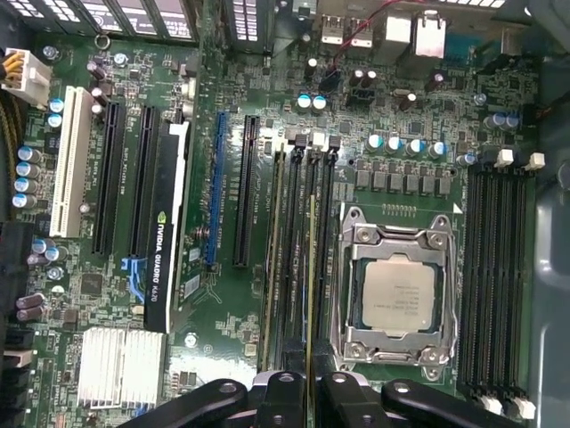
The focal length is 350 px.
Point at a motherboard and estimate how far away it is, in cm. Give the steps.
Position in the image: (236, 211)
Edges: (26, 222), (533, 213)
Apparent size = √((533 − 26)² + (222 − 213)²) = 507 px
Physical size ≈ 31.3 cm
Distance = focal length × physical size / apparent size = 350 × 31.3 / 507 = 21.6 cm
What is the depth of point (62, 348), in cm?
20.6
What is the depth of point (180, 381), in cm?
20.9
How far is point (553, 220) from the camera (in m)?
0.220
